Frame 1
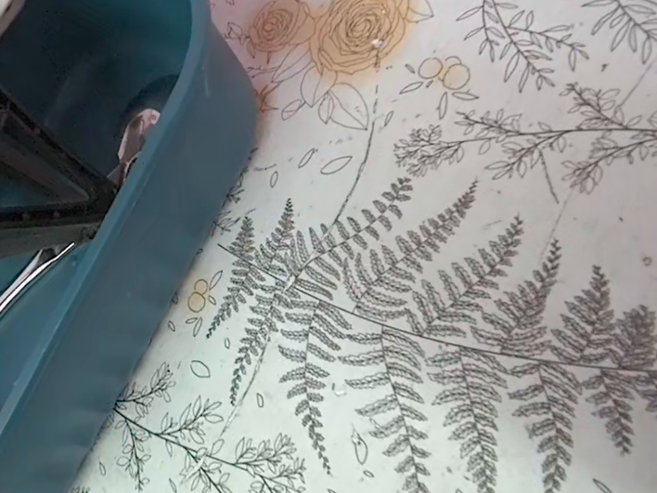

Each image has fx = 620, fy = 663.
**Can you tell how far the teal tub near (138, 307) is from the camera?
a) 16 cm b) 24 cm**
b

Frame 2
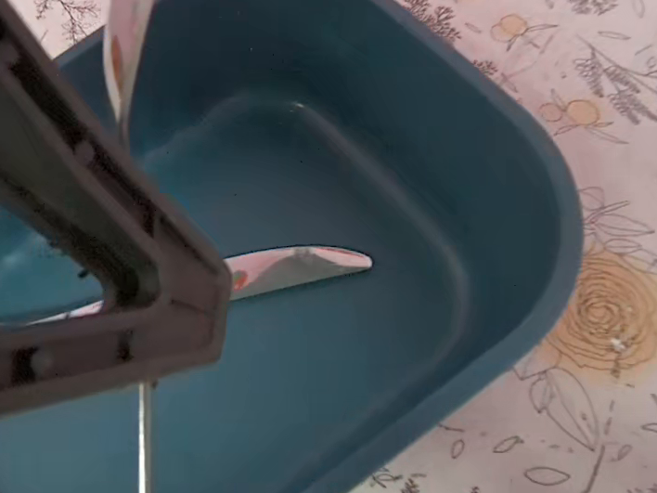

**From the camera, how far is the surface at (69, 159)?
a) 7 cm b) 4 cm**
a

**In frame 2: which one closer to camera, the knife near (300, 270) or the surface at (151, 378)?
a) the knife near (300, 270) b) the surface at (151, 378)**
b

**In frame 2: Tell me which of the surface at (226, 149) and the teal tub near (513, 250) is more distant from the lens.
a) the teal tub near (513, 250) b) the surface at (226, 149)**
b

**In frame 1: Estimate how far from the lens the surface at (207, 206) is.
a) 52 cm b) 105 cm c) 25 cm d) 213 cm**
c

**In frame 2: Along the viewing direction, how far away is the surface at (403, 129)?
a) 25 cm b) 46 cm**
a

